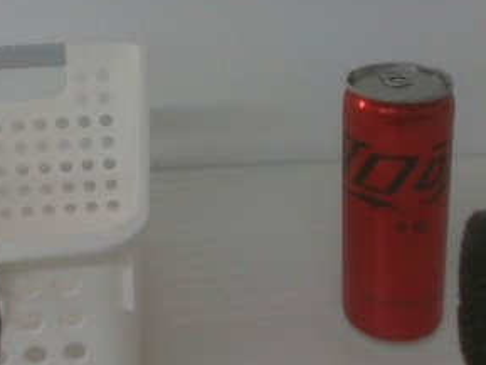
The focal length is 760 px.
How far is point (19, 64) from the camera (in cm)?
50.8
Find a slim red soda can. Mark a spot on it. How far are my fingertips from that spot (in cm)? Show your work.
Where the fingertips would meet: pixel (228, 277), depth ≈ 11.9 cm
Slim red soda can: pixel (399, 202), depth ≈ 39.5 cm
Ahead = object depth - fingertip depth = 39.5 - 11.9 = 27.6 cm
Right of the fingertips ≈ 9.8 cm
Down from the fingertips ≈ 3.3 cm
Distance = √(ahead² + right² + down²) = √(27.6² + 9.8² + 3.3²) = 29.5 cm
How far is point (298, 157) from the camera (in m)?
0.67
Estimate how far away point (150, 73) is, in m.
0.63
